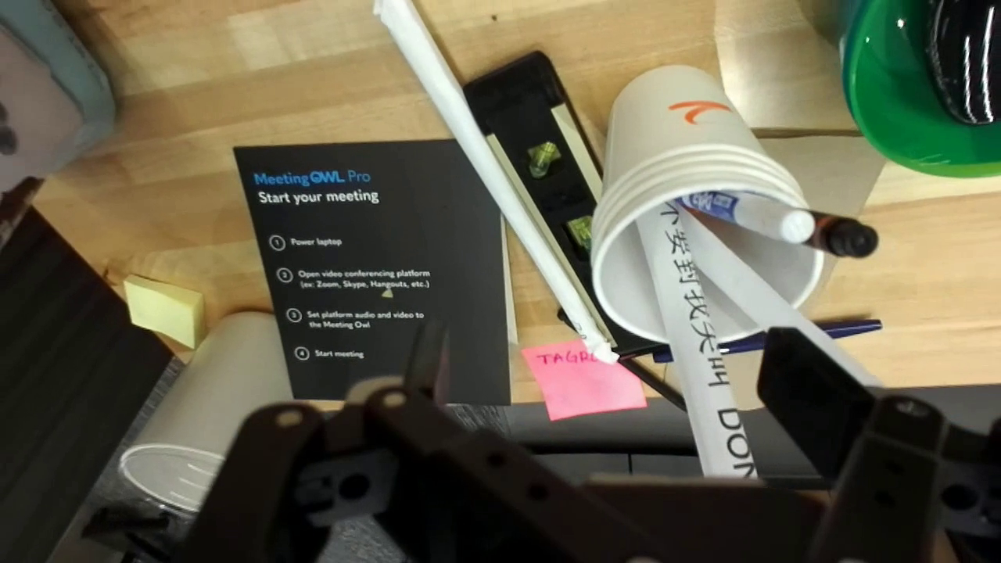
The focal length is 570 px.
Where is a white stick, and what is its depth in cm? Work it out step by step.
Pixel: (717, 428)
Edges: (672, 351), (716, 338)
Span in the image = √((716 − 672)² + (351 − 338)²) = 46 px
Actual span ≈ 1.6 cm
Depth = focal length × actual span ÷ span in the image = 570 × 1.6 ÷ 46 = 19.8 cm
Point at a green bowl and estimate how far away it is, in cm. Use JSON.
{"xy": [943, 147], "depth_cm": 23.5}
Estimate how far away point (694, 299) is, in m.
0.22
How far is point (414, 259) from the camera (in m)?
0.33
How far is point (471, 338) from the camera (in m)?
0.35
